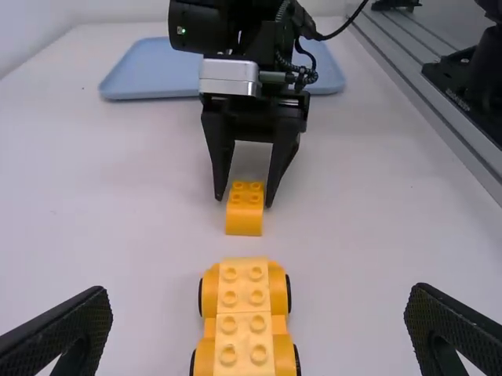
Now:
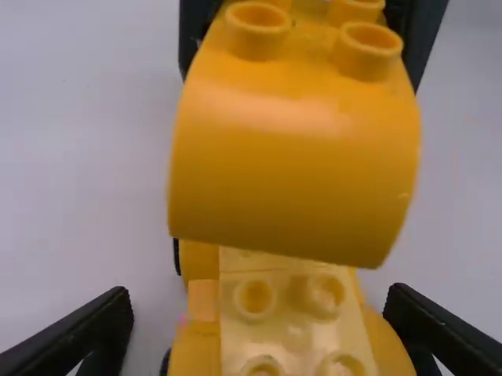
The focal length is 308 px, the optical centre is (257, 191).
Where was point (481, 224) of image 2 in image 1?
[382, 277]
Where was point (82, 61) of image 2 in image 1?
[139, 193]
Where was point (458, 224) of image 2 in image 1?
[368, 279]
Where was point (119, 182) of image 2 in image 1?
[173, 272]
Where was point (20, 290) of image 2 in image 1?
[132, 337]
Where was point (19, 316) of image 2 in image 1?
[135, 350]
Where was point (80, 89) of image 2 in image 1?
[141, 214]
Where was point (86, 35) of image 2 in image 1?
[138, 173]
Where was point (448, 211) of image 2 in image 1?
[362, 271]
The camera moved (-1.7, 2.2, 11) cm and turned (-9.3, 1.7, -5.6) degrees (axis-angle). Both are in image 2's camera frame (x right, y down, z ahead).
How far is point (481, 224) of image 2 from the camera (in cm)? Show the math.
Same point in image 1: (382, 277)
Lens distortion: small
With the camera's turn undone = (382, 277) rotated by (9.3, -1.7, 5.6) degrees = (361, 235)
Disparity in x = 361 - 481 = -120 px
Pixels from centre = 361 - 257 = 104 px
Depth = (focal length * move right - pixels from centre * move ahead) / disparity = (308 * (-1.7) - 104 * 11) / (-120) = (-523.6 - 1144) / (-120) = -1667.6 / (-120) = 13.9 cm
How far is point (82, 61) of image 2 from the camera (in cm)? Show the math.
Same point in image 1: (139, 193)
Lens distortion: small
With the camera's turn undone = (139, 193) rotated by (9.3, -1.7, 5.6) degrees = (129, 130)
Disparity in y = 130 - 61 = 69 px
Pixels from centre = 130 - 191 = -61 px
Depth = (focal length * move down - pixels from centre * move ahead) / disparity = (308 * 2.2 - (-61) * 11) / 69 = (677.6 - (-671)) / 69 = 1348.6 / 69 = 19.5 cm
